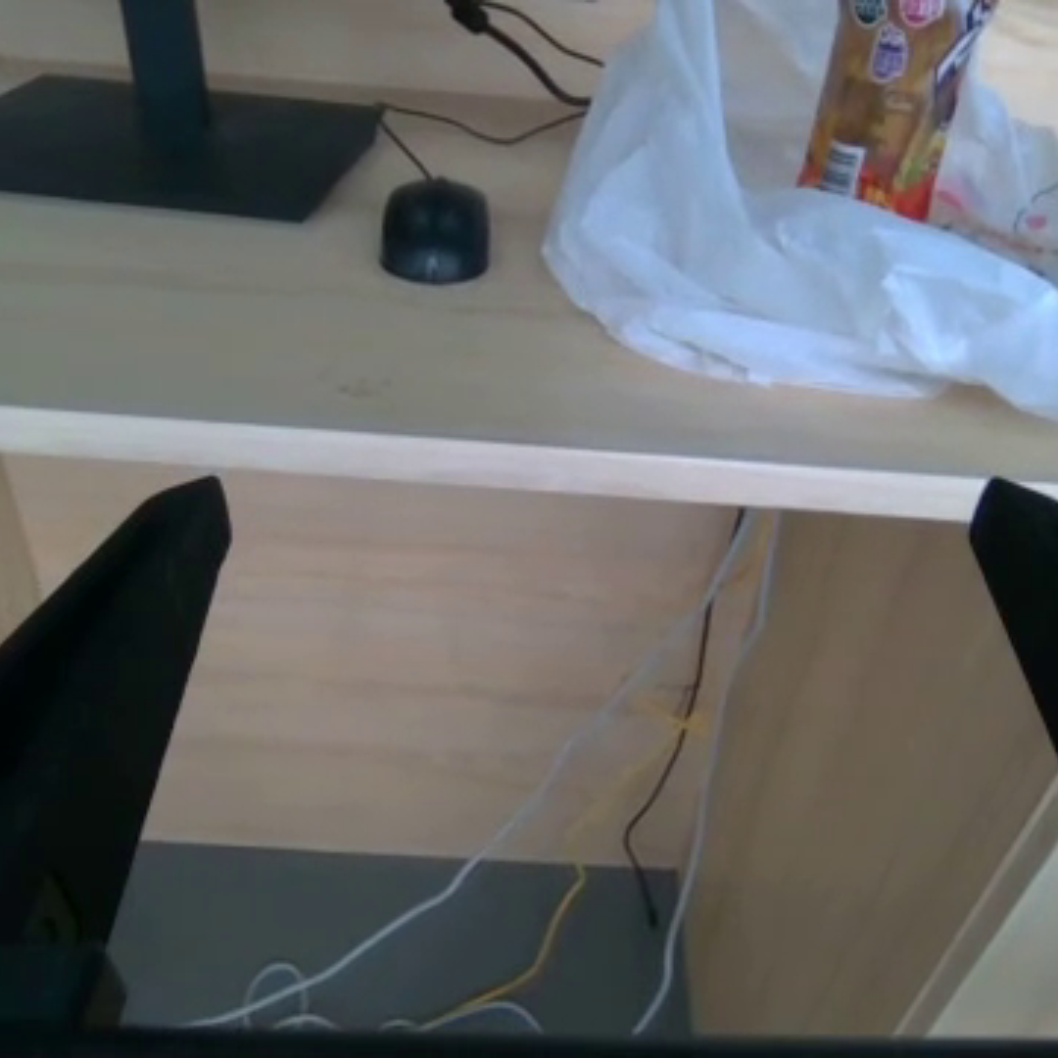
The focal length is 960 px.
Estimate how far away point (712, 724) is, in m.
1.037
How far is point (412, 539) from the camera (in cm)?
92.1
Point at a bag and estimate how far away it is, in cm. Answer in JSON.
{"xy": [745, 274], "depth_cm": 37.0}
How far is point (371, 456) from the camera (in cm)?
32.8
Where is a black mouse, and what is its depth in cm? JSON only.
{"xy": [436, 224], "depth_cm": 43.3}
